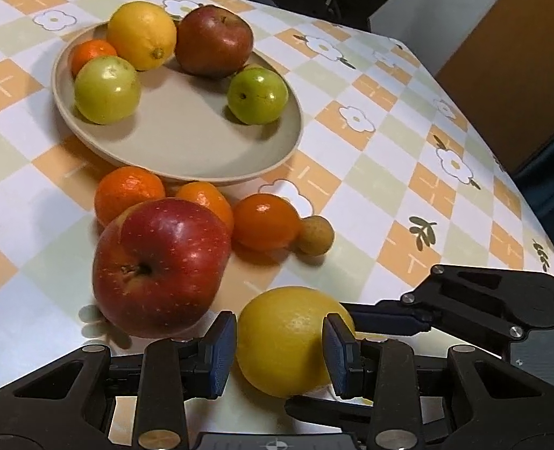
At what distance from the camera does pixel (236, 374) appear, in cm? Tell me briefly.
Pixel (236, 374) has a depth from the camera of 20.3 centimetres.
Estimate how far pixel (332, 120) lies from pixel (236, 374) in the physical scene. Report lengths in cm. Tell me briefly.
A straight line from pixel (236, 374) to pixel (332, 120) would be 26.5 centimetres long.
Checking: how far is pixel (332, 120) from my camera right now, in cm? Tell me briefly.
The range from the camera to pixel (332, 120) is 38.1 centimetres.
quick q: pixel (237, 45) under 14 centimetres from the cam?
No
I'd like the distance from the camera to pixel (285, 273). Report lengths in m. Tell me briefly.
From the viewpoint of this photo, pixel (285, 273) is 0.255 metres away.
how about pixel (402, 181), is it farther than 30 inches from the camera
No
